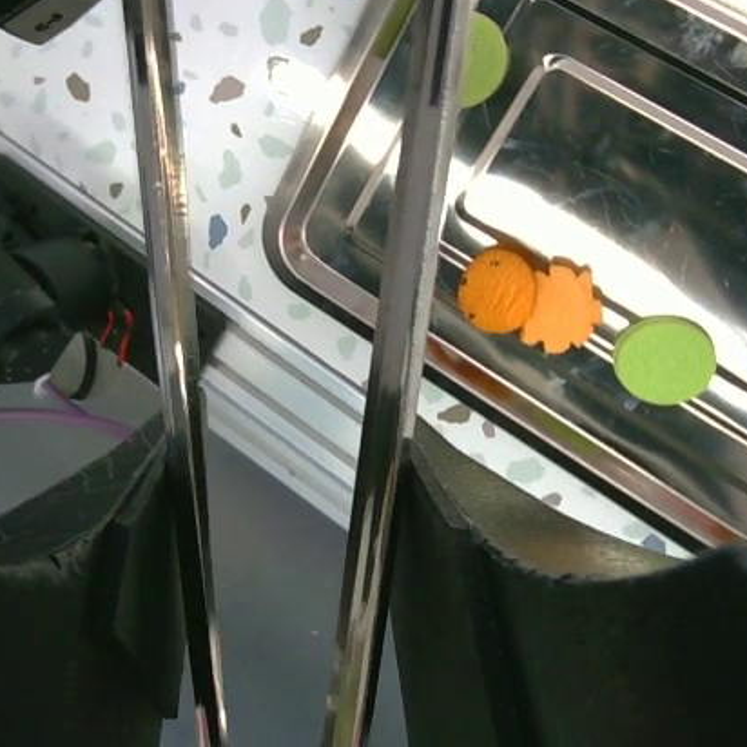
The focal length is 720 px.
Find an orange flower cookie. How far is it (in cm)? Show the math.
Position in the image: (564, 316)
Endpoints: (554, 352), (574, 273)
Size in the image = sqrt((574 - 554)**2 + (352 - 273)**2) = 81 px
Actual size ~ 4.0 cm
Distance = focal length * actual size / size in the image = 720 * 4.0 / 81 = 35.6 cm
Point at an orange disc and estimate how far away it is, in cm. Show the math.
Position in the image: (495, 292)
Endpoints: (496, 249), (496, 332)
Size in the image = 332 - 249 = 83 px
Actual size ~ 4.2 cm
Distance = focal length * actual size / size in the image = 720 * 4.2 / 83 = 36.4 cm
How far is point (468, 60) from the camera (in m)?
0.34
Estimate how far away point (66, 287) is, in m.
0.41
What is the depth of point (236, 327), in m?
0.44
